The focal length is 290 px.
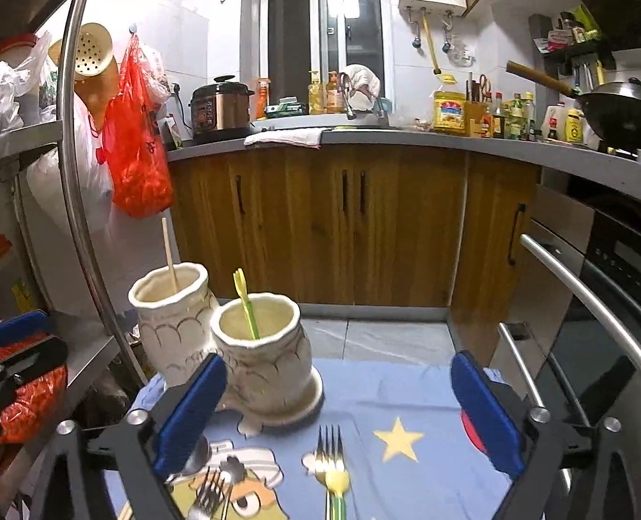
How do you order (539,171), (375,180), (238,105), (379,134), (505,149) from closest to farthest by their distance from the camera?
(539,171) → (505,149) → (379,134) → (375,180) → (238,105)

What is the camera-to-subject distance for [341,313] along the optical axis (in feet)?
4.086

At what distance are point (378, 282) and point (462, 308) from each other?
0.351 metres

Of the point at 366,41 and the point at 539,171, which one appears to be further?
the point at 366,41

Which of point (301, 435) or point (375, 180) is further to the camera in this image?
point (375, 180)

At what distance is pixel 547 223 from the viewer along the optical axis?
0.423 metres

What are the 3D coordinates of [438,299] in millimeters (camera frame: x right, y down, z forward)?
(493, 163, 1140)

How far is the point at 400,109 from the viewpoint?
1.315 metres

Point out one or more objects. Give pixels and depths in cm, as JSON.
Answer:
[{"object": "green handle", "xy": [332, 477], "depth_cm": 19.9}, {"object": "shorter pot", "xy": [264, 355], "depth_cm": 22.6}, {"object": "yellow-green utensil", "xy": [245, 305], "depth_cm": 27.6}]

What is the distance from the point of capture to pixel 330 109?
1.438m

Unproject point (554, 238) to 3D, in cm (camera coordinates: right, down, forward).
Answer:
(42.1, -4.6, 39.8)

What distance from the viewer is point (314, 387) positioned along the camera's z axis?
290mm

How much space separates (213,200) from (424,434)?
1.109m

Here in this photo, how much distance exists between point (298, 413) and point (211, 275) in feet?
3.675

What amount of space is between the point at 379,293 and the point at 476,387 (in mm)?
1114

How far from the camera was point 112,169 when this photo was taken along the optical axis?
0.679 metres

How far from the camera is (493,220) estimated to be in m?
0.692

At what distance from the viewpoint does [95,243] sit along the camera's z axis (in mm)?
738
